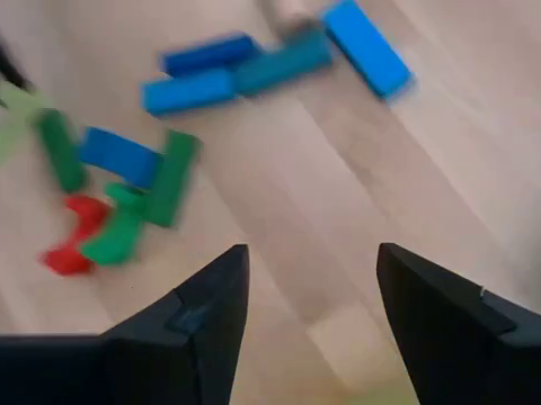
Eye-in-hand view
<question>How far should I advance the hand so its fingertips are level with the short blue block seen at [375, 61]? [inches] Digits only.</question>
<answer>6.6</answer>
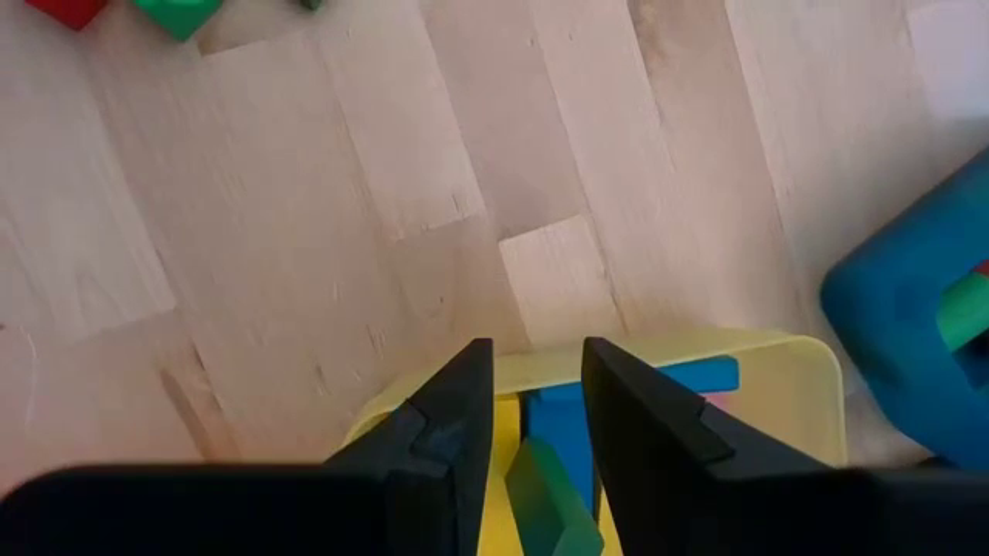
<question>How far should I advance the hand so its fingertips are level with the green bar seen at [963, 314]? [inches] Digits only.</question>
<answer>4.6</answer>
